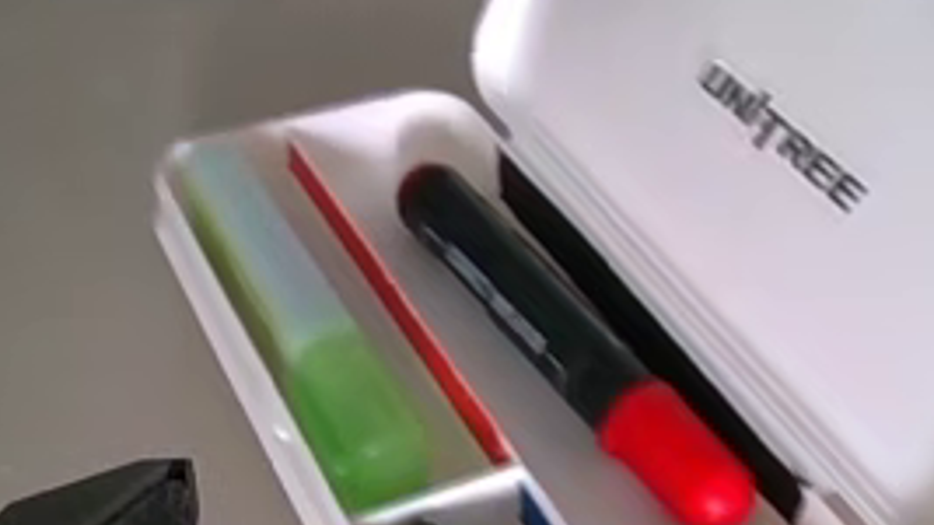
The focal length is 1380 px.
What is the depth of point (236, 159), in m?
0.342
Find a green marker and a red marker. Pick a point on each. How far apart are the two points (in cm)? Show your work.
Green marker: at (344, 397), depth ≈ 27.9 cm
Red marker: at (641, 421), depth ≈ 28.3 cm
Difference across the image ≈ 6.1 cm
Depth difference = 28.3 − 27.9 = 0.4 cm
Total distance = √(difference across the image² + depth difference²) = √(6.1² + 0.4²) = 6.1 cm
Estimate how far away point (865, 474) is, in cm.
26.6
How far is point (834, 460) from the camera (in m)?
0.270
